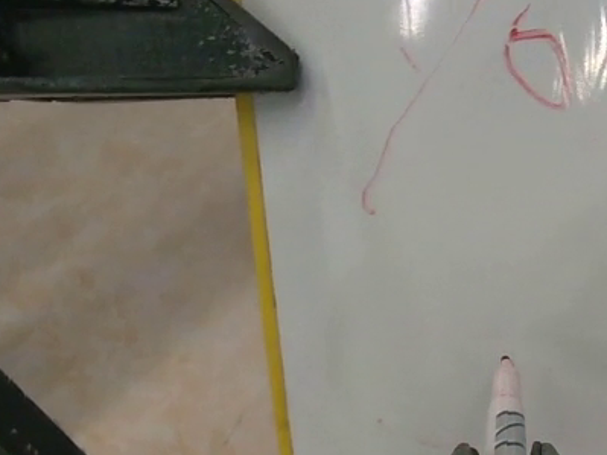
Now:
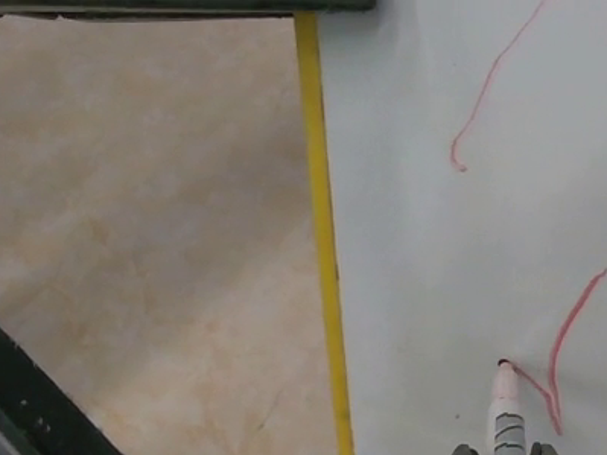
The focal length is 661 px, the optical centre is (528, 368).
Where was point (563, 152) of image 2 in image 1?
[447, 197]
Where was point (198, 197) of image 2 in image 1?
[174, 246]
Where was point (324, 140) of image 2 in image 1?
[264, 193]
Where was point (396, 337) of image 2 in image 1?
[328, 350]
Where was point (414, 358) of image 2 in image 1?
[344, 368]
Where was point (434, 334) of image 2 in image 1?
[359, 346]
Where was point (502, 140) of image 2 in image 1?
[400, 189]
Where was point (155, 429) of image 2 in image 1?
[132, 449]
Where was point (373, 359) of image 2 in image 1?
[311, 371]
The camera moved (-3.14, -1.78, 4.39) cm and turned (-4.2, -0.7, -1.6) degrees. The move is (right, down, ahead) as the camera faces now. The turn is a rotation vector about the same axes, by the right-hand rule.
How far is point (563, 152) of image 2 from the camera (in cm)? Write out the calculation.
In image 1: (447, 197)
Lens distortion: small
With the camera's turn undone = (447, 197) rotated by (4.2, 0.7, 1.6) degrees = (459, 142)
Disparity in x = 459 - 563 = -104 px
Pixels from centre = 459 - 528 = -69 px
Depth = (focal length * move right - pixels from centre * move ahead) / disparity = (661 * (-3.14) - (-69) * 4.39) / (-104) = (-2075.54 - (-302.91)) / (-104) = -1772.63 / (-104) = 17.0 cm
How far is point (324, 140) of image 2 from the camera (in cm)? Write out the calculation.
In image 1: (264, 193)
Lens distortion: small
With the camera's turn undone = (264, 193) rotated by (4.2, 0.7, 1.6) degrees = (273, 134)
Disparity in x = 273 - 324 = -51 px
Pixels from centre = 273 - 528 = -255 px
Depth = (focal length * move right - pixels from centre * move ahead) / disparity = (661 * (-3.14) - (-255) * 4.39) / (-51) = (-2075.54 - (-1119.45)) / (-51) = -956.09 / (-51) = 18.7 cm
